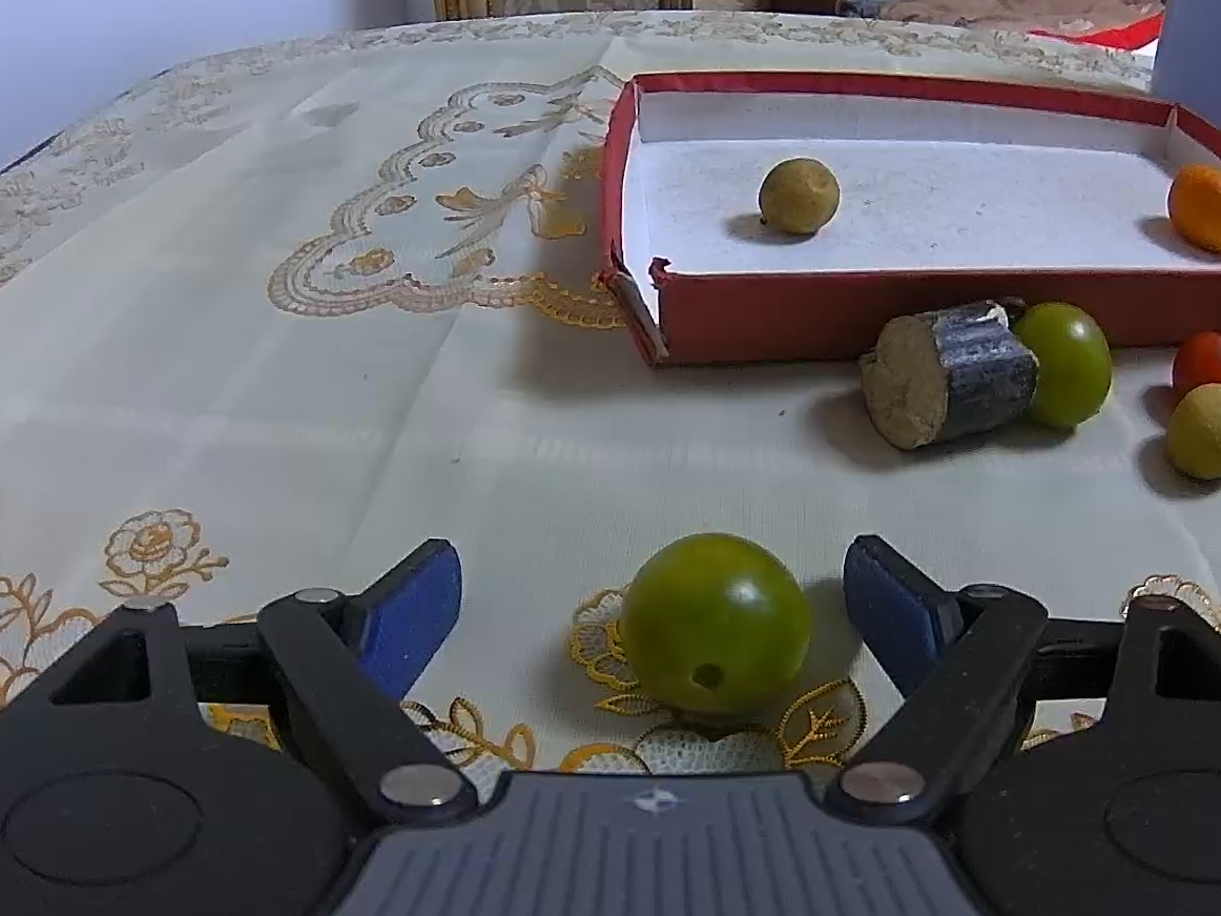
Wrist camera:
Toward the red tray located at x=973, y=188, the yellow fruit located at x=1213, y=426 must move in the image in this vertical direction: up.
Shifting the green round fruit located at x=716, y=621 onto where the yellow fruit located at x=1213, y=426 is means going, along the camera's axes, 14.1 centimetres right, 2.7 centimetres up and 4.5 centimetres forward.
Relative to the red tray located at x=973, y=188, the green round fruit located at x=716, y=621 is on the left in the image.
